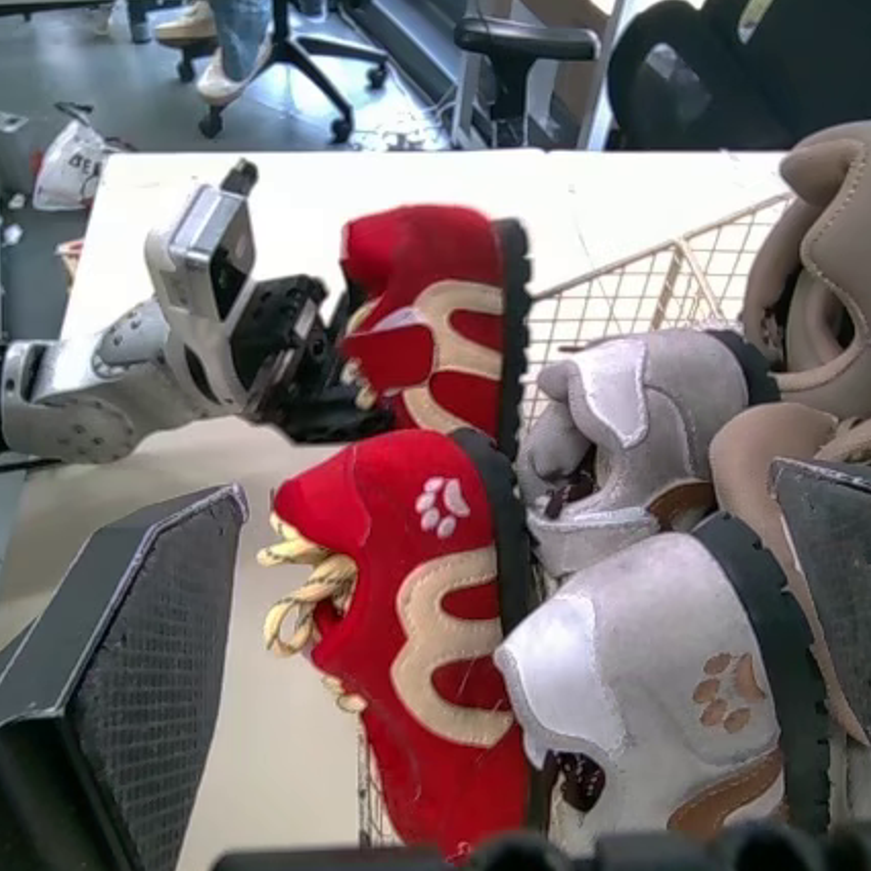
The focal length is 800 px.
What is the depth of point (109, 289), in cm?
55.7
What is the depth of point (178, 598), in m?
0.081
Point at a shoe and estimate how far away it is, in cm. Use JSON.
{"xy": [434, 342], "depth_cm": 27.9}
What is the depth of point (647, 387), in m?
0.224
